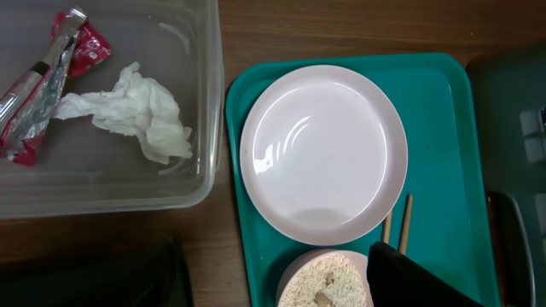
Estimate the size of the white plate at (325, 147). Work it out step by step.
Actual span: about 18.5 cm
Opposite edges: (323, 66), (323, 245)
Apparent span = 245 - 66 = 179 px
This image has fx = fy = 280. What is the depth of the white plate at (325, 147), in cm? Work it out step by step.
Distance from the camera = focal length * actual span / apparent span = 280 * 18.5 / 179 = 28.9 cm
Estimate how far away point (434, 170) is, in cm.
34.2
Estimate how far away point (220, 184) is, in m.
0.282
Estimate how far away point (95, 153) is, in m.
0.253
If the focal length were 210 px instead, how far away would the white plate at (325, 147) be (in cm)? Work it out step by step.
Distance from the camera = focal length * actual span / apparent span = 210 * 18.5 / 179 = 21.7 cm
